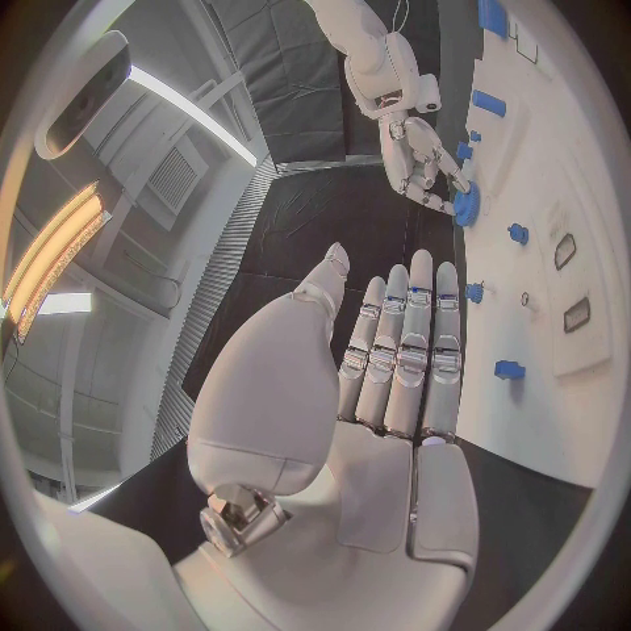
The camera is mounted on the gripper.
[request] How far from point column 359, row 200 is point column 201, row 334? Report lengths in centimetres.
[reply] around 126.3 centimeters
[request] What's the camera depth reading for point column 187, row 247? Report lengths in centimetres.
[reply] around 146.7 centimeters
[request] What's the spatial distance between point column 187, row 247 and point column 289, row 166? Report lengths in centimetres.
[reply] around 119.8 centimeters
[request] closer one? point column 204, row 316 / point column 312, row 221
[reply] point column 312, row 221
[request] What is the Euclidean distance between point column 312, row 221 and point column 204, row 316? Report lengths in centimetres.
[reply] around 95.4 centimeters
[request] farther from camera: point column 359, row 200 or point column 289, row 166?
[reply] point column 289, row 166
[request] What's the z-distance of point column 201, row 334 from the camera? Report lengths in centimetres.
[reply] around 112.8 centimeters
